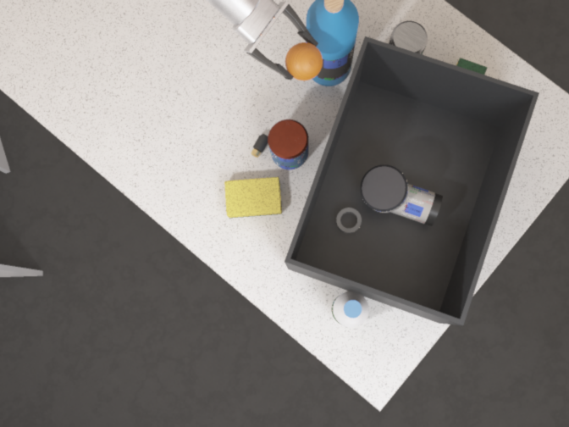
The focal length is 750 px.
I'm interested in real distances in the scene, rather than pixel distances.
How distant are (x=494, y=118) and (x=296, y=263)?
49.3 centimetres

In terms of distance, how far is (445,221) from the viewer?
1429 mm

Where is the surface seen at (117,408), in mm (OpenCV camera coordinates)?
(-474, 553, 2120)

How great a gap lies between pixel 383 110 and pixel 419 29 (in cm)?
17.6

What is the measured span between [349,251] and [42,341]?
1133 millimetres

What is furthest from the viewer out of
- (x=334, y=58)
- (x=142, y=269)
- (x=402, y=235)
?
(x=142, y=269)

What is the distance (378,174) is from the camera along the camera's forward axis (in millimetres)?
1350

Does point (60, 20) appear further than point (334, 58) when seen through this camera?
Yes

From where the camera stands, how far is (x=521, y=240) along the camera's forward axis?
214.5 centimetres

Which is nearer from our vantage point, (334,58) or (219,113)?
(334,58)

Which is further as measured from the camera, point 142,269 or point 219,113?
point 142,269

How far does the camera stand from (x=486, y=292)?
6.984ft

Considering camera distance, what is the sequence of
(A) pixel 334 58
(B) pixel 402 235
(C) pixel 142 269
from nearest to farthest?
(A) pixel 334 58 < (B) pixel 402 235 < (C) pixel 142 269

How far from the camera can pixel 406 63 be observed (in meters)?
1.291

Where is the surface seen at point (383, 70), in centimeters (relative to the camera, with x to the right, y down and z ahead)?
(18.0, -25.9, 136.5)

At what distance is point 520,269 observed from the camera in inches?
84.02

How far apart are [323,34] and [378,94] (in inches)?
10.66

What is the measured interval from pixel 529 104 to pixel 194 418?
1.326m

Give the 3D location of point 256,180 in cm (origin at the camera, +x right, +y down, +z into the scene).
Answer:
(-5.4, -6.2, 142.1)

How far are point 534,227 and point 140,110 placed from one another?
1.224 m

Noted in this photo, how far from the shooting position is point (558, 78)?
2.202 metres

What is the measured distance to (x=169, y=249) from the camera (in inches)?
85.61

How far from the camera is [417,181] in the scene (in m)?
1.441
